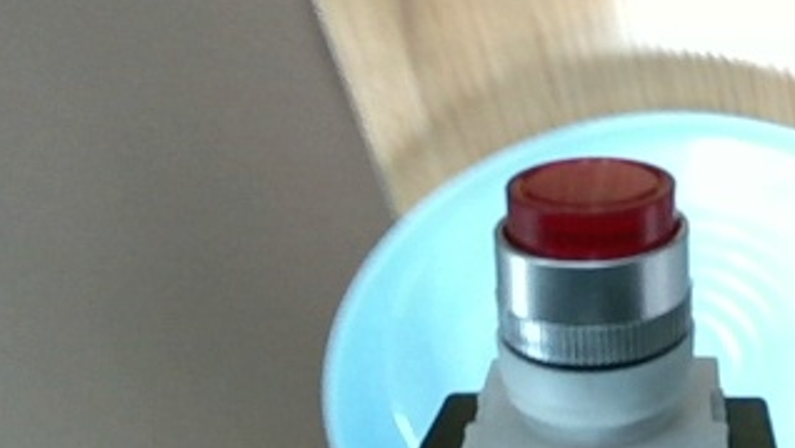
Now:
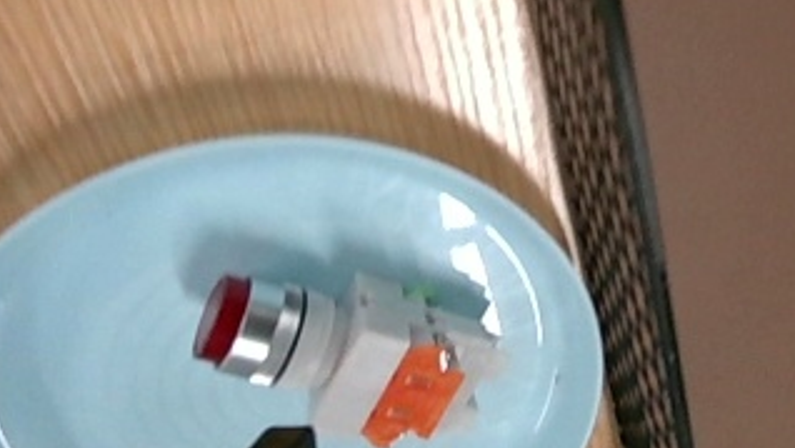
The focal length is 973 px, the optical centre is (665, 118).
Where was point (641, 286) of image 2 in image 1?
out of view
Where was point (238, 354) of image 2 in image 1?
hidden
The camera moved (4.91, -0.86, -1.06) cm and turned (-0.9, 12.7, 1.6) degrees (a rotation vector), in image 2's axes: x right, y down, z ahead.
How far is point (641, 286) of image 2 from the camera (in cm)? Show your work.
In image 1: out of view, so can't triangulate
Estimated depth ≈ 22.2 cm
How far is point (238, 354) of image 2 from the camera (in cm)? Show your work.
In image 1: hidden, so can't triangulate
Estimated depth ≈ 25.8 cm
